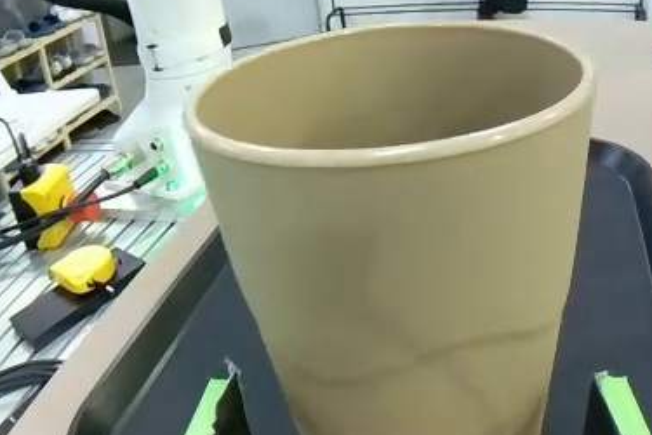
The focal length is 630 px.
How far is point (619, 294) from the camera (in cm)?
30.7
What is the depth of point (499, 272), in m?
0.112
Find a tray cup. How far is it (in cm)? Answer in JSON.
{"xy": [393, 169], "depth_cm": 9.5}
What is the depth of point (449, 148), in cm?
9.5
